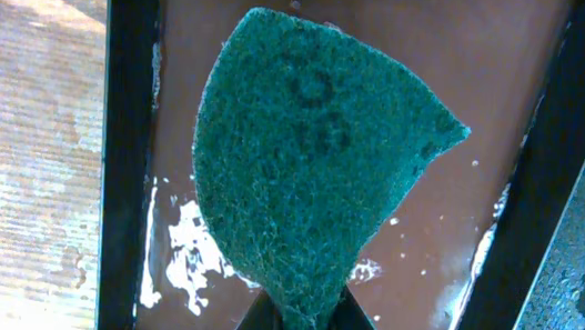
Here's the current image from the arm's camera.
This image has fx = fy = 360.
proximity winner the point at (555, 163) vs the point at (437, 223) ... the point at (555, 163)
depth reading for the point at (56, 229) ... 186 mm
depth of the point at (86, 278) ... 195 mm
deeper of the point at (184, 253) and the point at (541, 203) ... the point at (184, 253)
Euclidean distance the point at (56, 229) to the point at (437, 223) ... 195 mm
